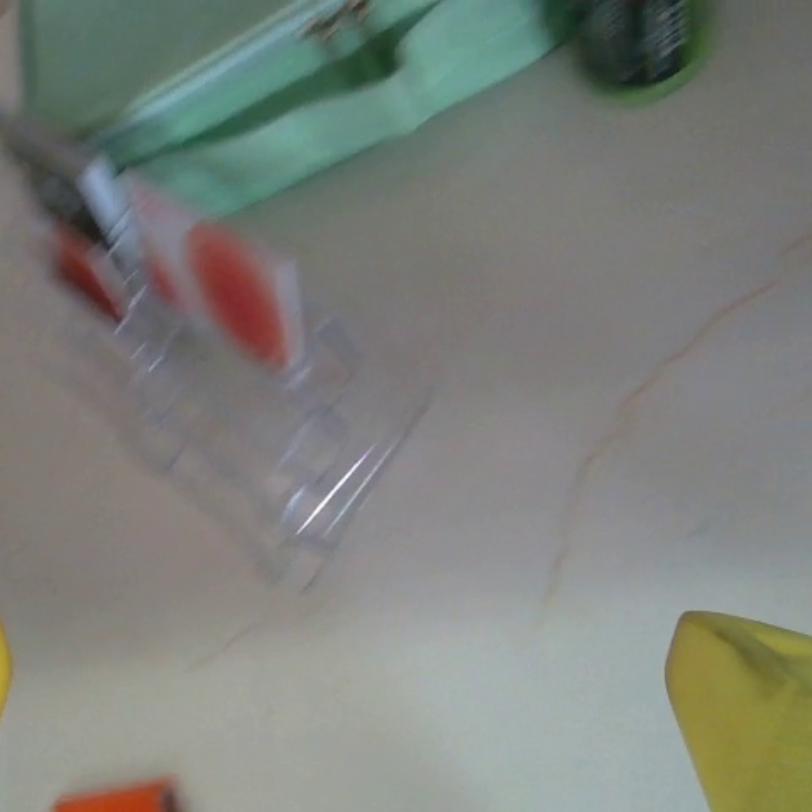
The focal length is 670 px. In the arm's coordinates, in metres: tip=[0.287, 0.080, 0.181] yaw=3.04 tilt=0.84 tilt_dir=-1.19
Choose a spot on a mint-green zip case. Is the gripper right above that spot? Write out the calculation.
Mint-green zip case: pixel (227, 100)
Spot straight below the gripper: (547, 604)
Gap right in the picture ≈ -0.098 m
Gap up in the picture ≈ 0.195 m
Picture right, in the arm's axes = (cos(yaw), sin(yaw)) = (cos(3.04), sin(3.04)) = (-0.995, 0.101)
Picture up, in the arm's axes = (-sin(yaw), cos(yaw)) = (-0.101, -0.995)
Move = gap right * picture right + gap up * picture up = -0.098 * (-0.995, 0.101) + 0.195 * (-0.101, -0.995) = (0.078, -0.204) m
Target = tip + move = (0.287, 0.080) + (0.078, -0.204) = (0.365, -0.124) m
Length of the move = sqrt(0.078^2 + (-0.204)^2) = 0.218 m
Lined up (within 0.02 m)? 0.218 >= 0.02, so no
